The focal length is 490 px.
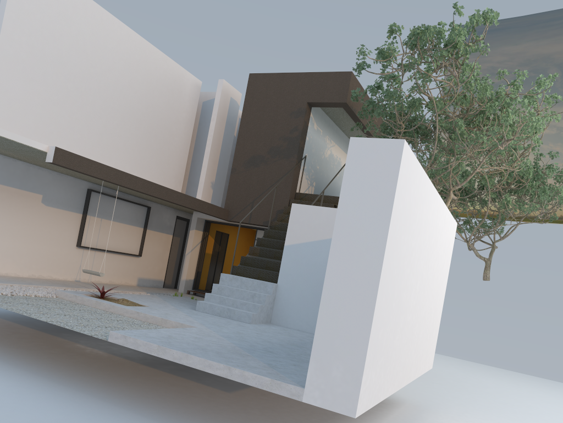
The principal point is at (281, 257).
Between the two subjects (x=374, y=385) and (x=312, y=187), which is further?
(x=312, y=187)

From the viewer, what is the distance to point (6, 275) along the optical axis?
30.3 ft

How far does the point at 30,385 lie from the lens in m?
5.32

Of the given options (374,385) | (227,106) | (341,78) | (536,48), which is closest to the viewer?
(374,385)

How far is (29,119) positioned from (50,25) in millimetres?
1851

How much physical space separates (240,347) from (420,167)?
285 cm

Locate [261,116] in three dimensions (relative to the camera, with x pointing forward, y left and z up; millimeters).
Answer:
(11981, 495, 3473)

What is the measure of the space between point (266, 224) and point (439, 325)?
5.14 m

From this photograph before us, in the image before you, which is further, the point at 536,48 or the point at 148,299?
the point at 536,48

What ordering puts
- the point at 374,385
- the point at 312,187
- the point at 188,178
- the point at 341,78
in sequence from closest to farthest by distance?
the point at 374,385
the point at 341,78
the point at 312,187
the point at 188,178

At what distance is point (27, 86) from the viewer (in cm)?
901

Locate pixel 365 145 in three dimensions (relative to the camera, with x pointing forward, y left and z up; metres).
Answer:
(4.22, -0.73, 0.97)

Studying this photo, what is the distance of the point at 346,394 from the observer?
13.3 ft

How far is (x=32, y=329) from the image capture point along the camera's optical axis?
818cm

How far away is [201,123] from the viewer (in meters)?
14.2

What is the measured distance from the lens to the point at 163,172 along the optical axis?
12647mm

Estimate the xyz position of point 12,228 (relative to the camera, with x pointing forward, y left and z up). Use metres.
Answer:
(9.18, 5.08, 0.55)

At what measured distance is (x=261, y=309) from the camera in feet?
27.9

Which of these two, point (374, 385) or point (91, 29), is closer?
point (374, 385)

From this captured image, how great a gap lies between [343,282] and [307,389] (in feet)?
3.21

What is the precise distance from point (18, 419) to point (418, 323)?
4.41 metres

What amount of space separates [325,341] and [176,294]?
25.9 feet

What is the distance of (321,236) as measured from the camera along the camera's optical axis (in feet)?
28.4
